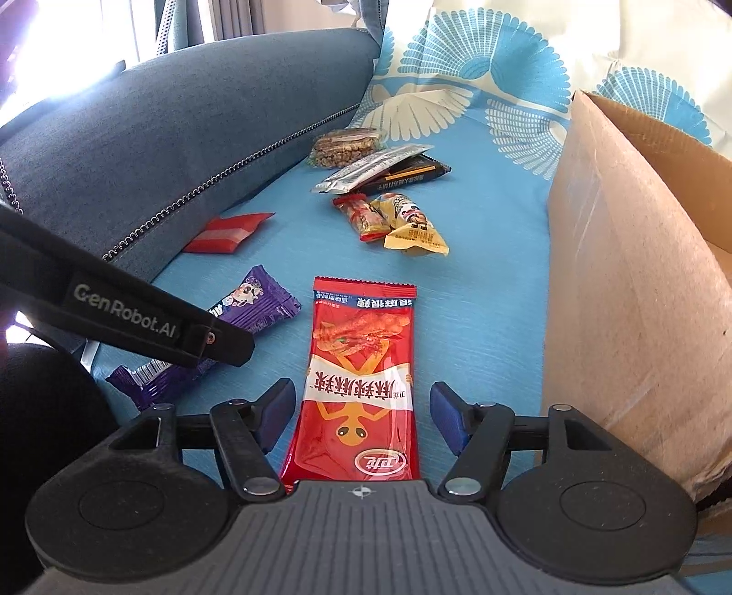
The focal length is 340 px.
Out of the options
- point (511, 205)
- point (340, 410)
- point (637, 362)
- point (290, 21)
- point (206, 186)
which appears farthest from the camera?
point (290, 21)

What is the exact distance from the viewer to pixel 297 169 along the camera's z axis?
383 mm

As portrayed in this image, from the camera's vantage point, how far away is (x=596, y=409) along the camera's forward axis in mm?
97

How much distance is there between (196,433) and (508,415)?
87mm

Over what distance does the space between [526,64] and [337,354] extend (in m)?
0.51

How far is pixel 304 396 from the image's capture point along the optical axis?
0.518ft

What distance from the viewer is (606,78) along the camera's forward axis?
0.33m

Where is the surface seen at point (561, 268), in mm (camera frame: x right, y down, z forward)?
(137, -27, 206)

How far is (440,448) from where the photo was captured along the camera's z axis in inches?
5.93

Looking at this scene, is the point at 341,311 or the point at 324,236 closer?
the point at 341,311

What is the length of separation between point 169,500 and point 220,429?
3.0 centimetres

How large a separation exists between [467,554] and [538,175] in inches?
16.86

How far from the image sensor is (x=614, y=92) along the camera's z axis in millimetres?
332

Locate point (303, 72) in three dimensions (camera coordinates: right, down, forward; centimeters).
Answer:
(-7.2, -28.1, 33.5)

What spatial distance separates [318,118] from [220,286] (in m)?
0.28

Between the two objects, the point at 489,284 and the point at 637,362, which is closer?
the point at 637,362

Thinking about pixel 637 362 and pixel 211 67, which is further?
pixel 211 67

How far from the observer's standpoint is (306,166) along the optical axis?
381mm

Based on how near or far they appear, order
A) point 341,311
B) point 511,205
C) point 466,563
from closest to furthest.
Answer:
point 466,563, point 341,311, point 511,205

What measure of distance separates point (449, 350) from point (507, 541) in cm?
16.2

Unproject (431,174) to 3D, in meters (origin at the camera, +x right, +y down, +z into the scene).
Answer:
(0.070, -0.136, 0.327)

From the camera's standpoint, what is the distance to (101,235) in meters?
0.19

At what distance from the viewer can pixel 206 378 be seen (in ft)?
0.58
